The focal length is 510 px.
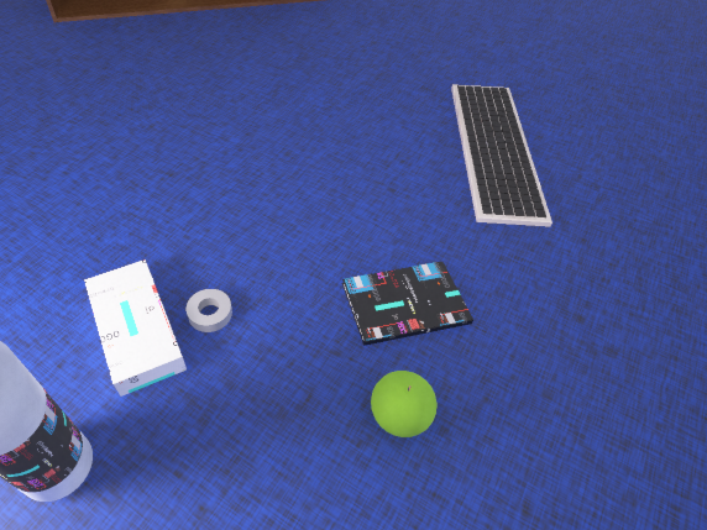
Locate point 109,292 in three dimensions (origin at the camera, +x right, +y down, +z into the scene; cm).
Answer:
(-36.3, 4.1, 73.0)

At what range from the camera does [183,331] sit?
29.29 inches

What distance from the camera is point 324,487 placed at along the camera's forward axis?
0.626m

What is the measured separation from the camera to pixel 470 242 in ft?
2.987

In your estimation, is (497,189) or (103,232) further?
(497,189)

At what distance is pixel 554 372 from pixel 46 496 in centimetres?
68.3

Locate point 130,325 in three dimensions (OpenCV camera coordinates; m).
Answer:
(-0.316, 0.086, 0.698)

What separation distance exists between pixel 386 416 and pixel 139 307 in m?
0.384

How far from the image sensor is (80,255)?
2.683 ft

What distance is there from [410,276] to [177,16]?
3.457 ft

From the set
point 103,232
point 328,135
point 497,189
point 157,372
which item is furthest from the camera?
point 328,135

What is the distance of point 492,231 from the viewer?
932 millimetres

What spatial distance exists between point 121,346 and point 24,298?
22.0cm

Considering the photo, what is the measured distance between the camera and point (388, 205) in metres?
0.953

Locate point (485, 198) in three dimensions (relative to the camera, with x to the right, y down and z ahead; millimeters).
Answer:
(239, -122, 961)

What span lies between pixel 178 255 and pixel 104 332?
19.5 centimetres

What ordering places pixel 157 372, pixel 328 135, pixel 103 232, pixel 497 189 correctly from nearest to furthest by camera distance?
pixel 157 372 → pixel 103 232 → pixel 497 189 → pixel 328 135

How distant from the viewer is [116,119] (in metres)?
1.059

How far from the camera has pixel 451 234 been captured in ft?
3.018

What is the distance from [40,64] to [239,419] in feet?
3.444

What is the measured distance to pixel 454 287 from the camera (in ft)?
2.719

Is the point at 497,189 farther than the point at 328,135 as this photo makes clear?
No
